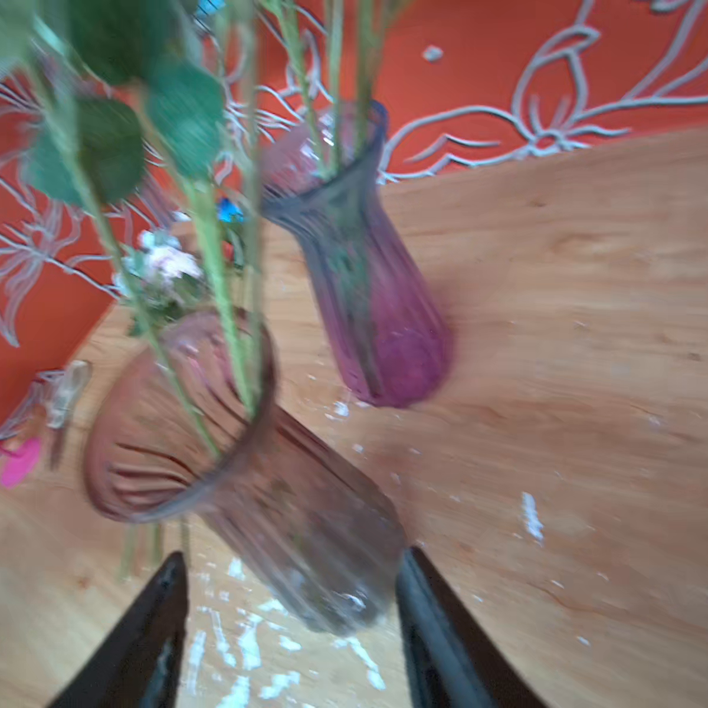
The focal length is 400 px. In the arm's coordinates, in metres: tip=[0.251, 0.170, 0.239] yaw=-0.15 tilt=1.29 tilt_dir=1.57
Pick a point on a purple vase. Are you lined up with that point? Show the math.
Purple vase: at (389, 335)
Where the gripper would land if lowered straight down: (466, 694)
Error right in the picture ~ 0.011 m, after correcting for the viewing angle (in raw pixels, the point is left of the landing spot)
Error up in the picture ~ 0.202 m
Picture right, in the arm's axes = (cos(yaw), sin(yaw)) = (cos(-0.15), sin(-0.15)) = (0.989, -0.149)
Picture up, in the arm's axes = (-sin(yaw), cos(yaw)) = (0.149, 0.989)
Move = error right * picture right + error up * picture up = 0.011 * (0.989, -0.149) + 0.202 * (0.149, 0.989) = (0.041, 0.198) m
New position = tip + move = (0.251, 0.170) + (0.041, 0.198) = (0.292, 0.368) m
Length of the move = sqrt(0.041**2 + 0.198**2) = 0.202 m
Lined up (within 0.02 m)? 0.202 >= 0.02, so no
